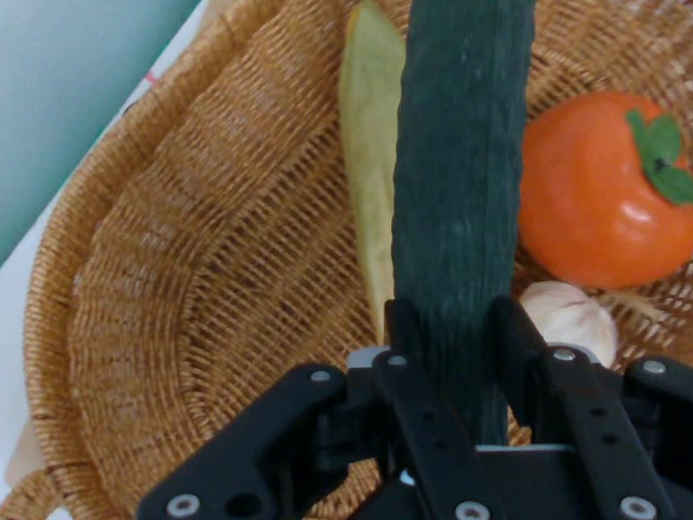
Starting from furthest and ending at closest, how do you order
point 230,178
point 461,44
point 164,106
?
point 230,178
point 164,106
point 461,44

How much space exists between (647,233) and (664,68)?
4.49 inches

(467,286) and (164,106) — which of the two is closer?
(467,286)

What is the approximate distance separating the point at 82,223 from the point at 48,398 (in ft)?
0.24

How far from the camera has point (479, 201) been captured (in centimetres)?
18.1

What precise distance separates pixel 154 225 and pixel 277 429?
22.2 cm

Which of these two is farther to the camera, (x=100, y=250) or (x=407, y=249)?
(x=100, y=250)

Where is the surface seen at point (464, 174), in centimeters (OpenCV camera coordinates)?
(3.1, -2.2, 18.0)

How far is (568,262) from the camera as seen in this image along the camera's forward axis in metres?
0.30

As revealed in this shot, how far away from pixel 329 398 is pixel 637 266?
195 millimetres

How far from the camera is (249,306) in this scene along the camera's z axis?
0.35 m

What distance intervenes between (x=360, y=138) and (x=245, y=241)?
0.08 m

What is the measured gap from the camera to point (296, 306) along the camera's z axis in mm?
349

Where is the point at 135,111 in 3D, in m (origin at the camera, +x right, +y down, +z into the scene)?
(-0.088, -0.062, 0.291)

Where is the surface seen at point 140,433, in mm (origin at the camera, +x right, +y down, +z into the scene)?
(-96, 81, 323)

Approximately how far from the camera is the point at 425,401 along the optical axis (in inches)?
4.91

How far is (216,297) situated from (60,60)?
0.536ft

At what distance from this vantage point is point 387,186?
0.31 meters

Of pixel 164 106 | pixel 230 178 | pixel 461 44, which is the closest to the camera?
pixel 461 44

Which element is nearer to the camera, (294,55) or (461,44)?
(461,44)

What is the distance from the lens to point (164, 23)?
388 mm

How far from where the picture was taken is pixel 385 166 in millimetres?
308

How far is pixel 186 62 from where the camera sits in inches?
11.52
